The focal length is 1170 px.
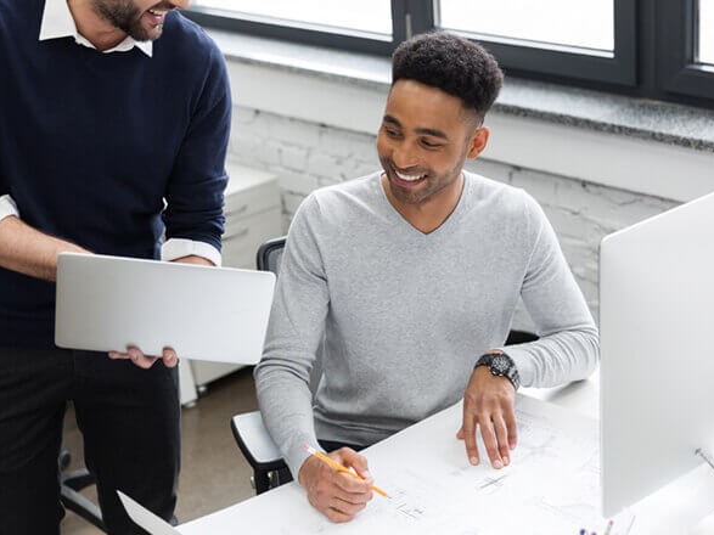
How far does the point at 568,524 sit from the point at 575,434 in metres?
0.23

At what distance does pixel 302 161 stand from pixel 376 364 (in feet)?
5.24

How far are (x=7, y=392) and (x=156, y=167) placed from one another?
1.38 feet

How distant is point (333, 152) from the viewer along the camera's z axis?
325cm

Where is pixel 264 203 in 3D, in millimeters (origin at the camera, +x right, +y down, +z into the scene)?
(-265, -183, 3368)

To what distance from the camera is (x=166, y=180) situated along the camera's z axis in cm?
188

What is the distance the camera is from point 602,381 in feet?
4.28

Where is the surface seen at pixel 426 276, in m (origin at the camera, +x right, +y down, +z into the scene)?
(0.11, 0.01, 1.81)

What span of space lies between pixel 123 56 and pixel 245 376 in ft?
5.76

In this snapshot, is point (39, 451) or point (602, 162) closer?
point (39, 451)

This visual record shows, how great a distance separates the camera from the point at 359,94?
3084mm

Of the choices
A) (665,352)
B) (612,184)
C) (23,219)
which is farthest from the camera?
(612,184)

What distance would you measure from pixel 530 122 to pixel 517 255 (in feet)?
3.08

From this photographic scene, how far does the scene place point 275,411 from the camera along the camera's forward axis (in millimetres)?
1720

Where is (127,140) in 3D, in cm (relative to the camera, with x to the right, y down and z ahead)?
(-35, -19, 180)

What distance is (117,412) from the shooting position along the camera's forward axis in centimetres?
192

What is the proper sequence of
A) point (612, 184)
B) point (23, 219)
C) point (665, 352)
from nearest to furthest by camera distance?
point (665, 352)
point (23, 219)
point (612, 184)

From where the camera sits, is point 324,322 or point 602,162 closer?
point 324,322

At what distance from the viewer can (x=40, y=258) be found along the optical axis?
169 cm

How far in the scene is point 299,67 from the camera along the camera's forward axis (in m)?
3.21

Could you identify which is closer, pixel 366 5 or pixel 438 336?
pixel 438 336

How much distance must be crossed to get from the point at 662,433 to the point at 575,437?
32cm

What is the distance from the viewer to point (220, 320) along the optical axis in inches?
63.2
